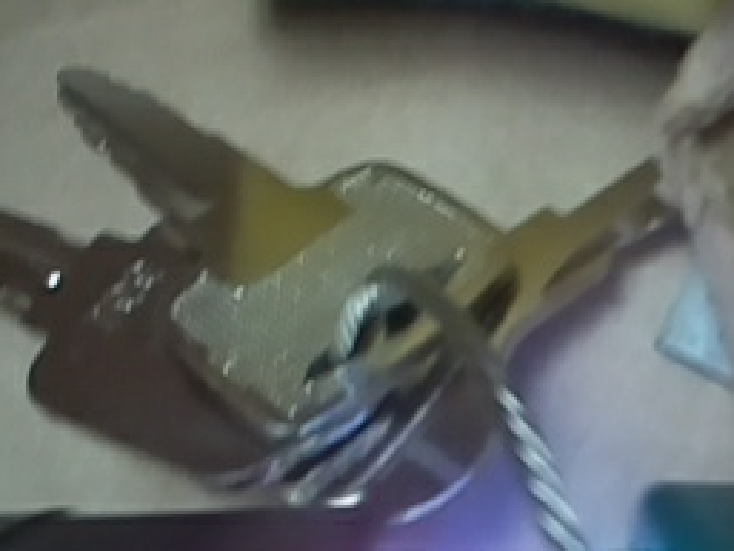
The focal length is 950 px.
point column 732, row 164 depth	2.9 inches
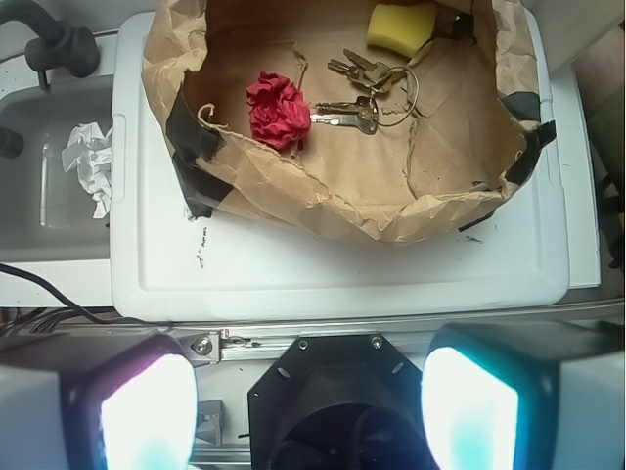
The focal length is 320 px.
the paper bowl at column 324, row 201 depth	7.0 inches
